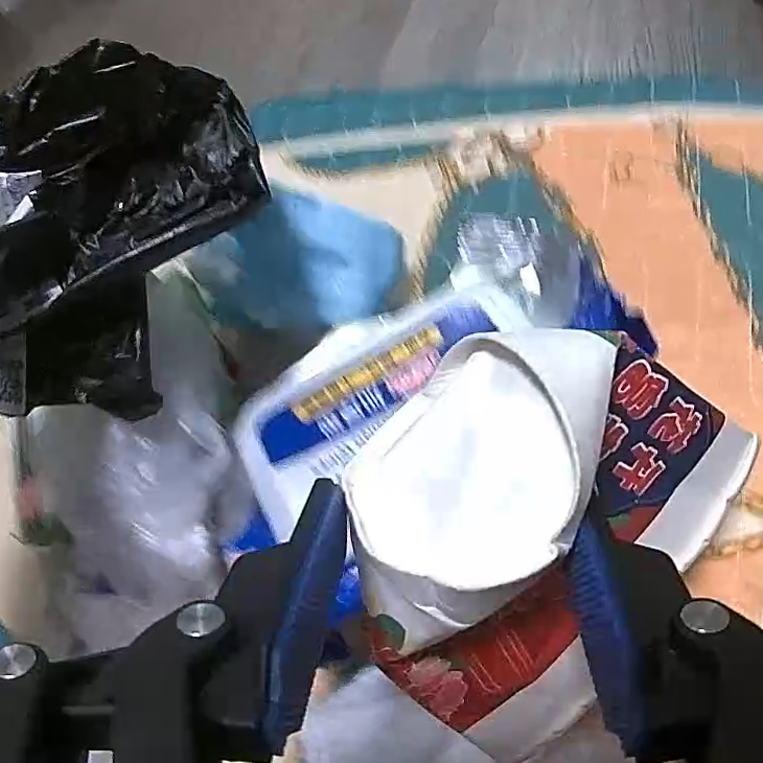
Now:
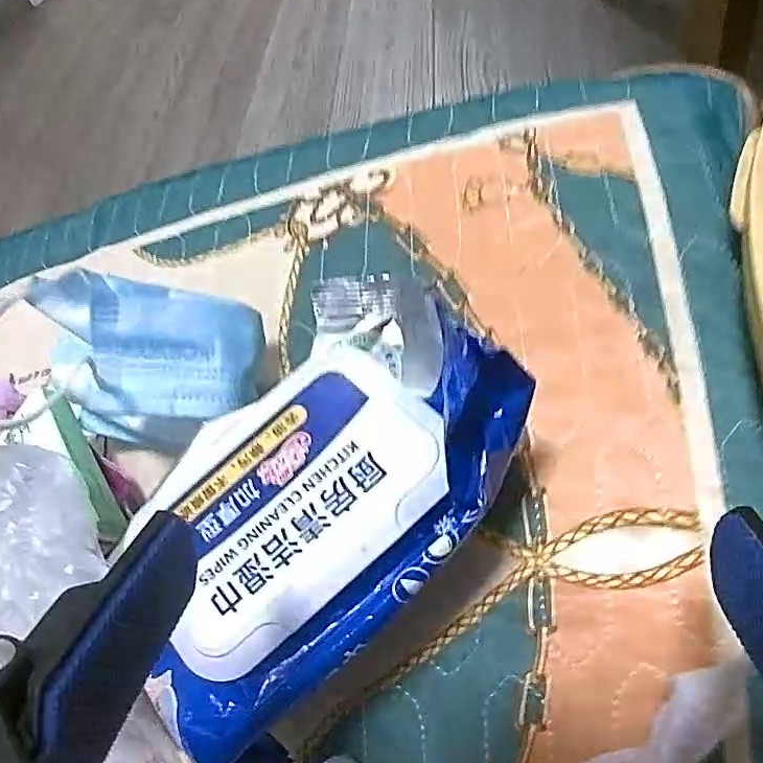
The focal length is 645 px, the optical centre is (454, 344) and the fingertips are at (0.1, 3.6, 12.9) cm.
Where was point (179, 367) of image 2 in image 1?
[317, 272]
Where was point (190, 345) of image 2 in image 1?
[332, 253]
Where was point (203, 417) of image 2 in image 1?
[334, 322]
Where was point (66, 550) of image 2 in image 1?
[180, 425]
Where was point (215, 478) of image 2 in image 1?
[342, 377]
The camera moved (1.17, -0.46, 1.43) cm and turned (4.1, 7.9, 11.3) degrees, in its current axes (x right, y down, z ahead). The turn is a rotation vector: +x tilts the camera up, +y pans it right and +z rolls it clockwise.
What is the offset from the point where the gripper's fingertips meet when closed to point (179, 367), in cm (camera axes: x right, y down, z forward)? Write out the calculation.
In image 1: (317, 272)
Lens distortion: too large to triangulate
Estimated depth ~ 19.8 cm
Right of the camera ~ -9.0 cm
Down from the camera ~ 0.7 cm
From the fingertips = (right, down, depth) - fingertips = (-9.0, 0.7, 19.8) - (0.1, 3.6, 12.9) = (-9.1, -2.9, 6.9) cm
If I closed now, would that point be between the fingertips? no
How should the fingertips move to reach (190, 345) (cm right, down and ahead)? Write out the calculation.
In image 1: (332, 253)
Lens distortion: too large to triangulate
Estimated depth ~ 20.0 cm
Right of the camera ~ -8.7 cm
Down from the camera ~ 0.0 cm
From the fingertips = (right, down, depth) - fingertips = (-8.7, 0.0, 20.0) - (0.1, 3.6, 12.9) = (-8.8, -3.6, 7.1) cm
If I closed now, would that point be between the fingertips? no
